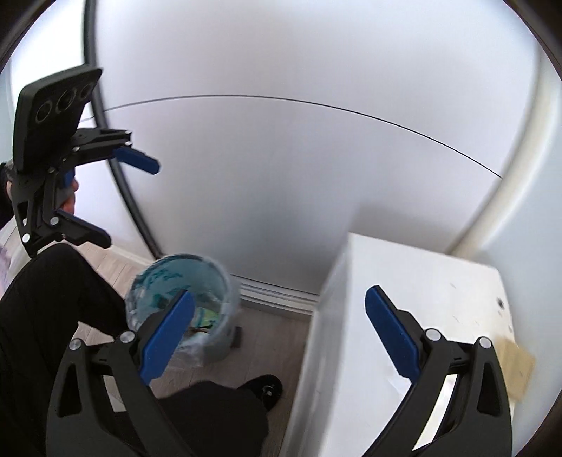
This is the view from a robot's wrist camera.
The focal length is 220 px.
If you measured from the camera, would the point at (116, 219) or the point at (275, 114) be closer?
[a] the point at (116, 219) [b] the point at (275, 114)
[b] the point at (275, 114)
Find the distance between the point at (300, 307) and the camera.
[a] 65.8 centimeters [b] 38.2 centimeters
[a] 65.8 centimeters
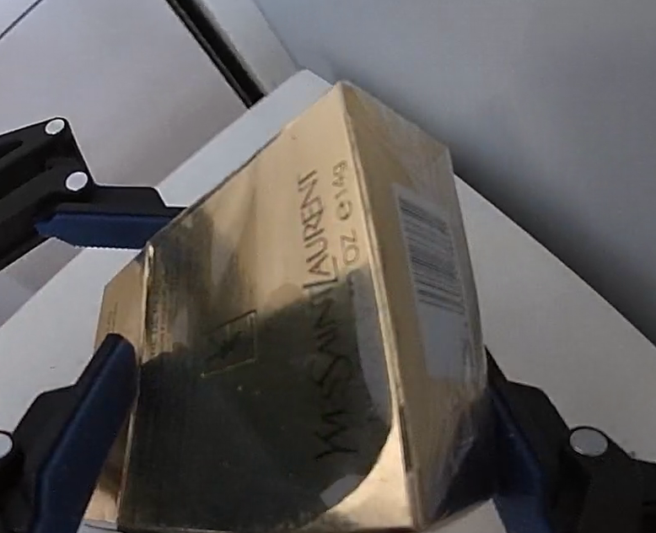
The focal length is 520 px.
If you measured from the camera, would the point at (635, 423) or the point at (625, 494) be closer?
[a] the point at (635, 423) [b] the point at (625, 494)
[b] the point at (625, 494)
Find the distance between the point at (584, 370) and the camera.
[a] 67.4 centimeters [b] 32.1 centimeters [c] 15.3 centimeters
[c] 15.3 centimeters
